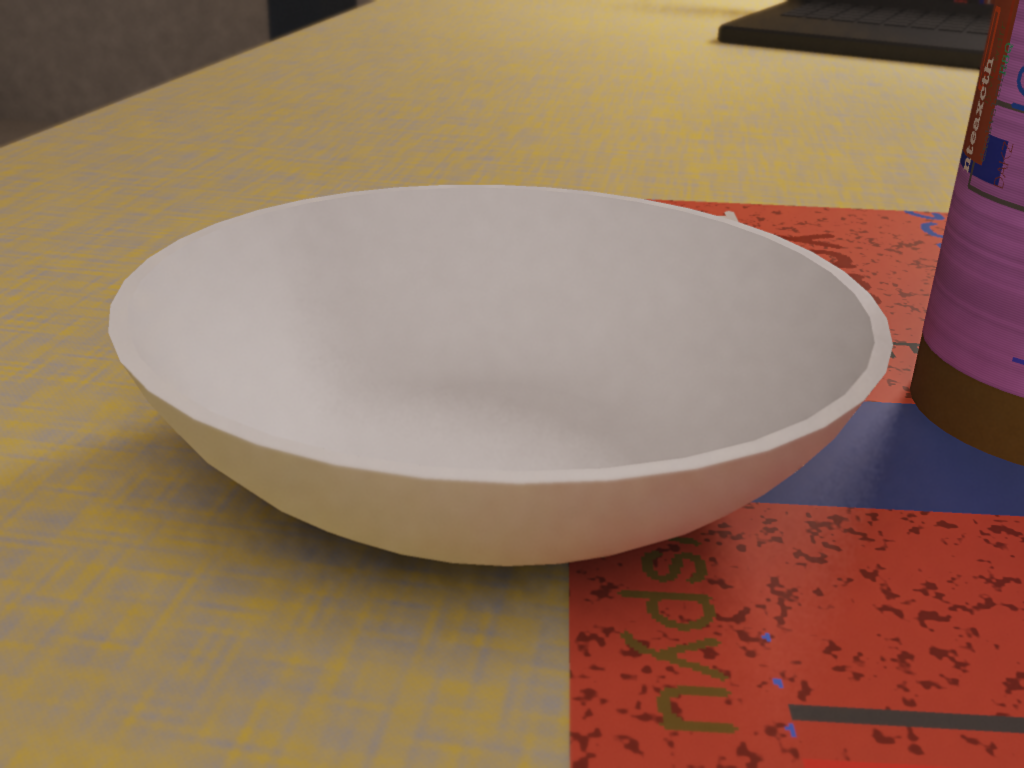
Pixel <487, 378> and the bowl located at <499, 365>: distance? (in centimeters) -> Approx. 0.7 centimeters
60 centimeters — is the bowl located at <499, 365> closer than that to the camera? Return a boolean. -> True
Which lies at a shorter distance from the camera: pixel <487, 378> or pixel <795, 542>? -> Pixel <795, 542>
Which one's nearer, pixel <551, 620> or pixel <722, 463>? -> Pixel <722, 463>
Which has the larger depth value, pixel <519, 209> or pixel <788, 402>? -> Pixel <519, 209>
